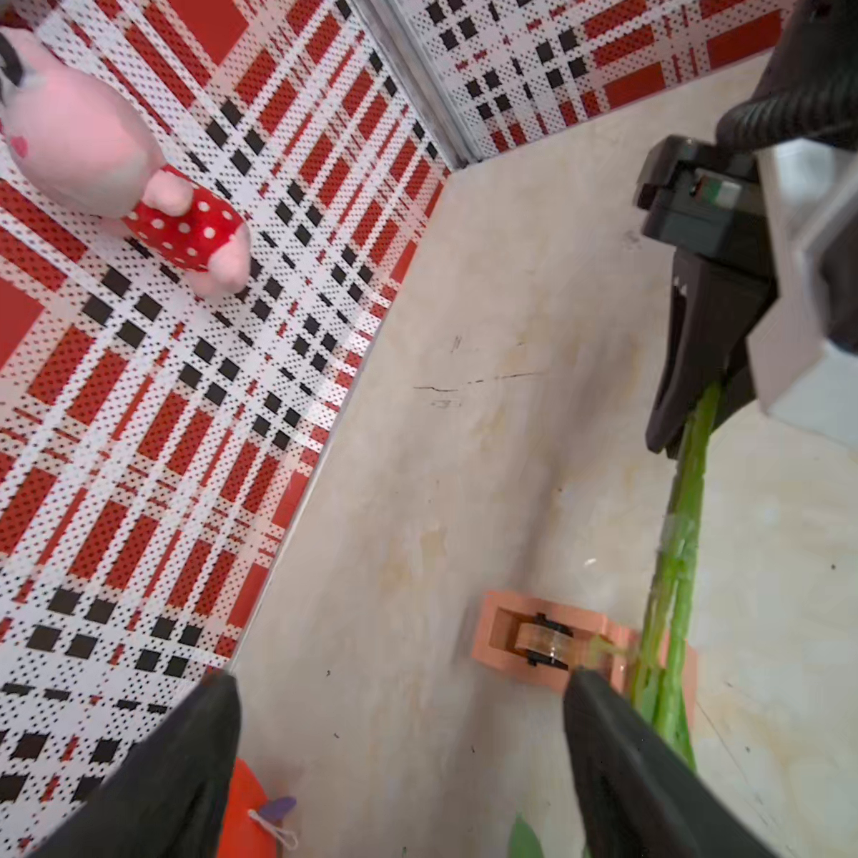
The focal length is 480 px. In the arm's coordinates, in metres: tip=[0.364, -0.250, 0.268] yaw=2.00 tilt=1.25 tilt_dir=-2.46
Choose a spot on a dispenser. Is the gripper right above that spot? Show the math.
Dispenser: at (543, 646)
Spot straight below the gripper: (695, 789)
Error right in the picture: about -0.044 m
Error up in the picture: about 0.061 m
Picture right, in the arm's axes = (cos(yaw), sin(yaw)) = (cos(2.00), sin(2.00)) = (-0.416, 0.909)
Picture up, in the arm's axes = (-sin(yaw), cos(yaw)) = (-0.909, -0.416)
Move = error right * picture right + error up * picture up = -0.044 * (-0.416, 0.909) + 0.061 * (-0.909, -0.416) = (-0.037, -0.065) m
Goal = tip + move = (0.364, -0.250) + (-0.037, -0.065) = (0.327, -0.315) m
Distance to move = sqrt((-0.037)^2 + (-0.065)^2) = 0.075 m
Lined up (within 0.02 m)? 0.075 >= 0.02, so no
